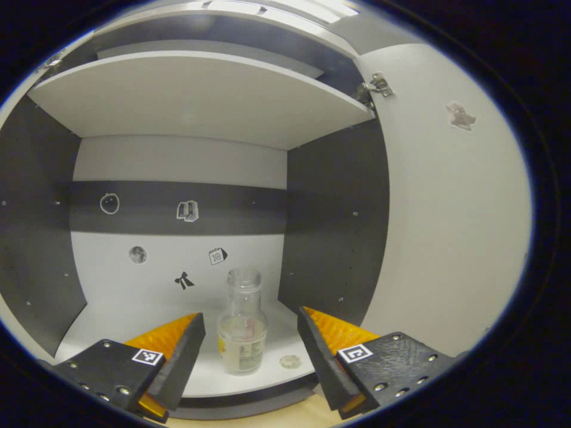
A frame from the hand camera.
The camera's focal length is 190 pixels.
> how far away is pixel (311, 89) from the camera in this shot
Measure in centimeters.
19.5 centimeters
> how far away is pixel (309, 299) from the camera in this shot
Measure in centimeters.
37.6 centimeters
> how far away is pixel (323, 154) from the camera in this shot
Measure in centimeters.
36.1 centimeters
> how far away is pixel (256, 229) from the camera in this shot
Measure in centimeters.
44.0 centimeters
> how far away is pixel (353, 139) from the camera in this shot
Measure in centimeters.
29.3 centimeters
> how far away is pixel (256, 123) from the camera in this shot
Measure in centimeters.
30.9 centimeters
